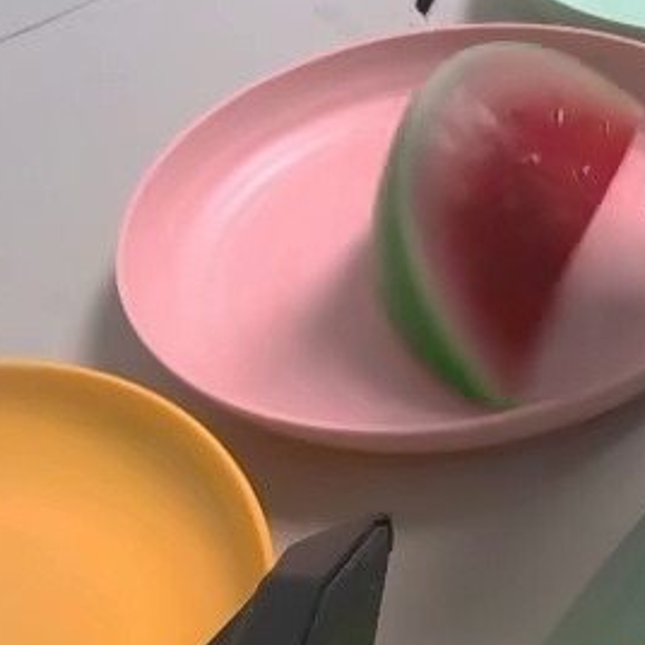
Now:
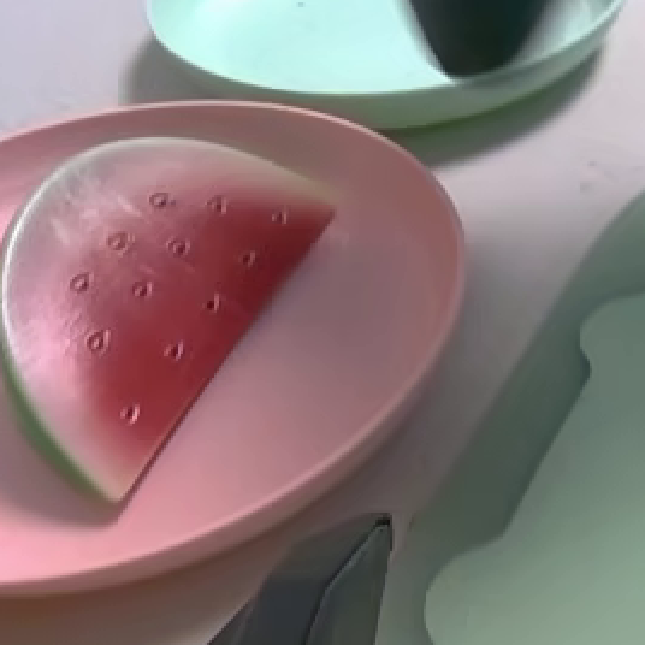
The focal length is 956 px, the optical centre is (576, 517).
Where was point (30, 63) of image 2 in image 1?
out of view
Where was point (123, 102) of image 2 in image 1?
[470, 20]
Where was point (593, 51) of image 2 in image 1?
out of view
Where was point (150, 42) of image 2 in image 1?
out of view
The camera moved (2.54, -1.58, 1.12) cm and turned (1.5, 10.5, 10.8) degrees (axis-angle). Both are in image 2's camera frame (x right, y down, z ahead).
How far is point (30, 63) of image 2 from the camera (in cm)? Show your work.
In image 1: out of view, so can't triangulate
Depth by eye ≈ 39.6 cm
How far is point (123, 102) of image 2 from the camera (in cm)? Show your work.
In image 1: (470, 20)
Lens distortion: small
With the camera's turn undone = (470, 20) rotated by (-1.5, -10.5, -10.8) degrees = (197, 75)
Disparity in x = 197 - 123 = 74 px
Pixels from centre = 197 - 576 = -379 px
Depth = (focal length · move right - pixels from centre · move ahead) / disparity = (956 · 2.54 - (-379) · 1.12) / 74 = (2428.24 - (-424.48)) / 74 = 2852.72 / 74 = 38.6 cm
